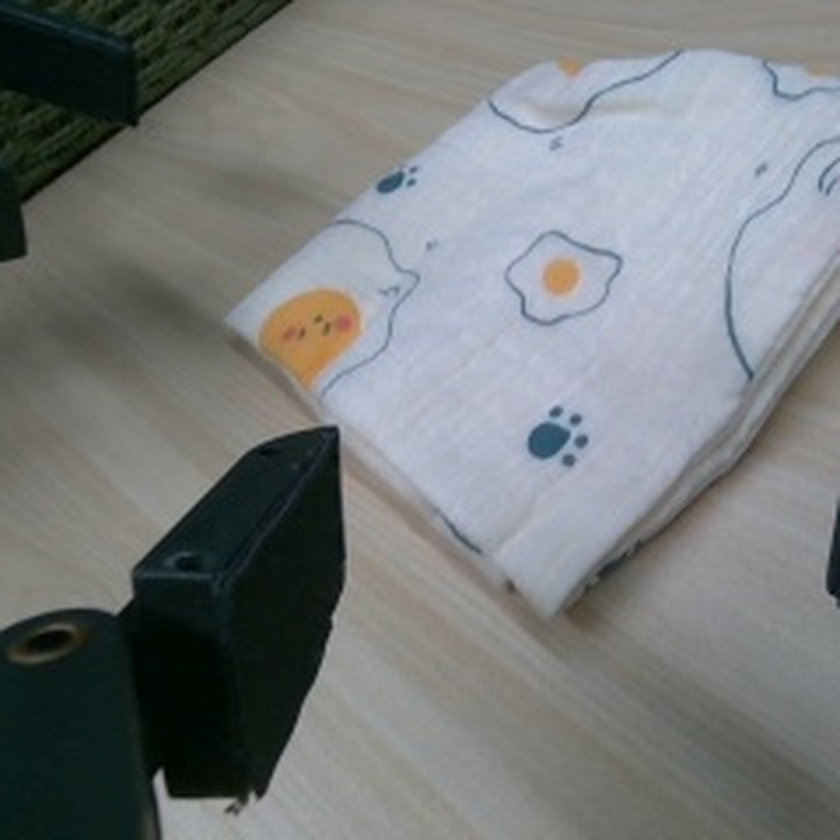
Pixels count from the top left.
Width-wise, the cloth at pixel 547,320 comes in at 148 mm.
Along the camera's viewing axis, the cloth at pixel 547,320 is 198 mm out.
